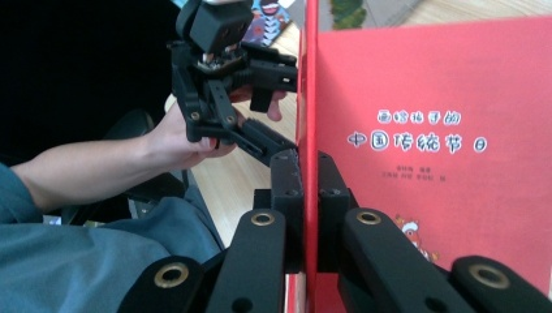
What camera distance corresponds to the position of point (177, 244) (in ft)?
1.326

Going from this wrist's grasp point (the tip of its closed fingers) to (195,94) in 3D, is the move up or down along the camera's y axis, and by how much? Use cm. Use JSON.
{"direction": "up", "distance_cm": 5.0}

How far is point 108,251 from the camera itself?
13.63 inches

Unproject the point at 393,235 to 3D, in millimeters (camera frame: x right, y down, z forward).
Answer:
(27, 18, 64)

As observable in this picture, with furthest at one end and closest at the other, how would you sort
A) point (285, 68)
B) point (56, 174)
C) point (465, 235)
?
point (56, 174), point (285, 68), point (465, 235)

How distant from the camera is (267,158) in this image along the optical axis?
7.44 inches

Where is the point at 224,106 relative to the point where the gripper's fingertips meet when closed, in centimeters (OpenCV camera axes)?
(-4.4, -4.1, 8.4)

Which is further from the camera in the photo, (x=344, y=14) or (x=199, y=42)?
(x=344, y=14)

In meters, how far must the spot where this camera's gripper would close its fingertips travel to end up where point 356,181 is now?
0.103

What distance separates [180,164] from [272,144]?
0.568 ft

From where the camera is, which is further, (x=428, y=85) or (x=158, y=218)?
(x=158, y=218)

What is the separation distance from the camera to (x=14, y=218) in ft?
1.181

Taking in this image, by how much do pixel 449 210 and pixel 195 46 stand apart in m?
0.213

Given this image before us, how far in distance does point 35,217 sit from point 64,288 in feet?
0.495

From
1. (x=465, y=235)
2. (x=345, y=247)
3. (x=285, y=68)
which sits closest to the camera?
(x=345, y=247)

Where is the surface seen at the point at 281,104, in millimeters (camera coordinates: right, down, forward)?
(9, -73, 408)

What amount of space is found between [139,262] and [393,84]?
347 millimetres

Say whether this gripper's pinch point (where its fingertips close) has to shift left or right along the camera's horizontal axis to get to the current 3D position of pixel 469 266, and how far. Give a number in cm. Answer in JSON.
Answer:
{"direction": "right", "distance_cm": 3.0}

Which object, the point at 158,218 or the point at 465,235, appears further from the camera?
the point at 158,218

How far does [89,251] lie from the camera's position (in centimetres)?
33.7

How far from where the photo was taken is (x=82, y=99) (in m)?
0.614

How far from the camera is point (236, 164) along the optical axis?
0.423 meters

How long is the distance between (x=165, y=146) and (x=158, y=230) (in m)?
0.194

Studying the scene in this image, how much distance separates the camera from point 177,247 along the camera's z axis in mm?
402

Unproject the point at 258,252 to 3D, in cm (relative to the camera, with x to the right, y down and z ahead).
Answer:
(-0.4, 2.0, 5.8)

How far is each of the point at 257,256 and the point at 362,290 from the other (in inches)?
1.08

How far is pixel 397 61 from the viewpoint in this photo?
0.654 feet
